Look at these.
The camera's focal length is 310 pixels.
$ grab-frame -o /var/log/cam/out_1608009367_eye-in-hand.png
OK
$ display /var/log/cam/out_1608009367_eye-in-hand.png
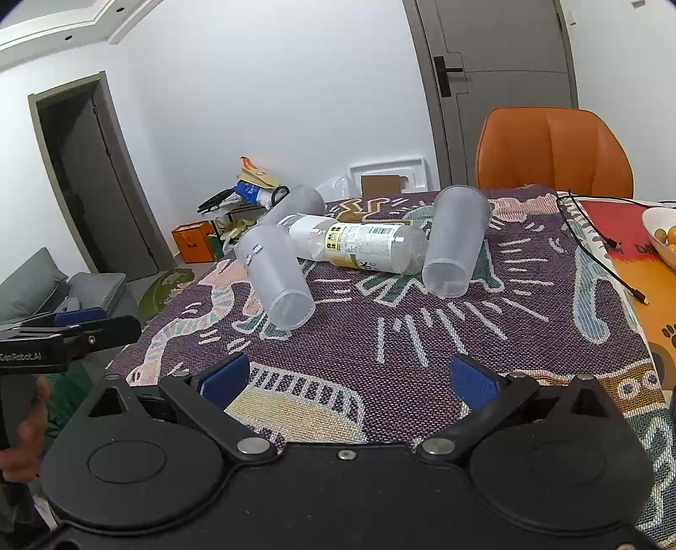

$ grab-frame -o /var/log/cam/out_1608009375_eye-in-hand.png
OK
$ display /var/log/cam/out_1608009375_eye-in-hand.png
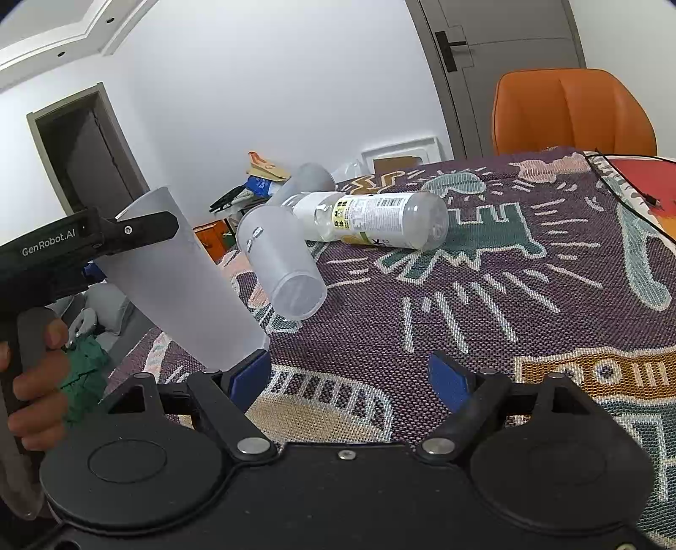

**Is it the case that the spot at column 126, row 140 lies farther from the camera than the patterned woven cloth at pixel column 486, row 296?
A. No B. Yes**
B

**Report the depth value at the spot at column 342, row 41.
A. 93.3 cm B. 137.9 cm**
B

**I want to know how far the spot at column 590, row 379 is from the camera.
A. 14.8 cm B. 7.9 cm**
A

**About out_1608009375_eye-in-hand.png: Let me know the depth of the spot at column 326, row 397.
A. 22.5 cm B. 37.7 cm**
A

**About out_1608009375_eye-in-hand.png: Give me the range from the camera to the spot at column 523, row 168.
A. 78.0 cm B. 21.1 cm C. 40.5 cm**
C

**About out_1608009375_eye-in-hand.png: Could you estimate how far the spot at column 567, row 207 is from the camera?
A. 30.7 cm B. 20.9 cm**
A

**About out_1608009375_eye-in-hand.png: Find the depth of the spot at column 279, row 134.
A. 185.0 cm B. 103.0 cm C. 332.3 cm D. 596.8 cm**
A

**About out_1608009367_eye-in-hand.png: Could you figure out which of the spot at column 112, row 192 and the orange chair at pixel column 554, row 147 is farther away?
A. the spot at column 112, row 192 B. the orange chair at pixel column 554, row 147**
A

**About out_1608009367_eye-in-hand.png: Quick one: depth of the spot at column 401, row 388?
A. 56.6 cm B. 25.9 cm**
B

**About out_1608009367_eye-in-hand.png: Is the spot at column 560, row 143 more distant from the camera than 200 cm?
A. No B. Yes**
A

